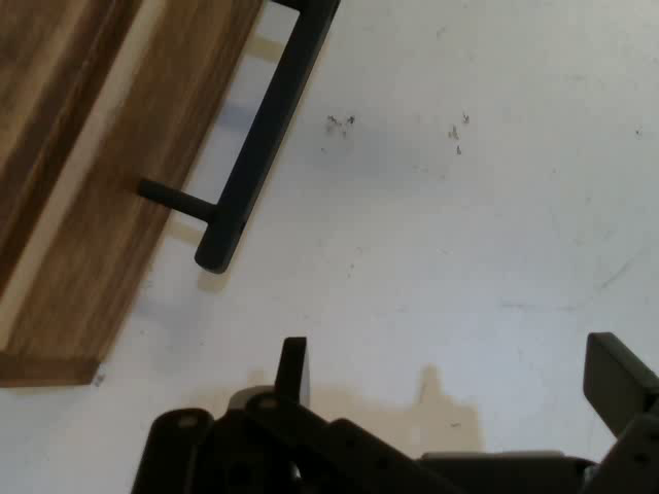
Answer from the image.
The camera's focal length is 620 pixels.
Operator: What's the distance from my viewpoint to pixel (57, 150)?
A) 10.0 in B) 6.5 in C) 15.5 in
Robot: A)
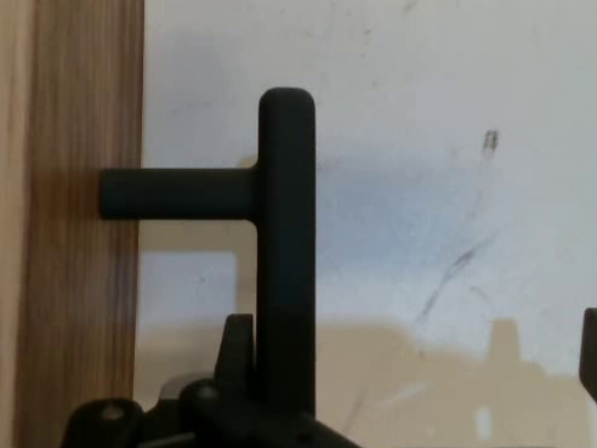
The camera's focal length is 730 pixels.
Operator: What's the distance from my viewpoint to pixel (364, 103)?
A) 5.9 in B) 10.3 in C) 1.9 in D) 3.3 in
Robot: B)
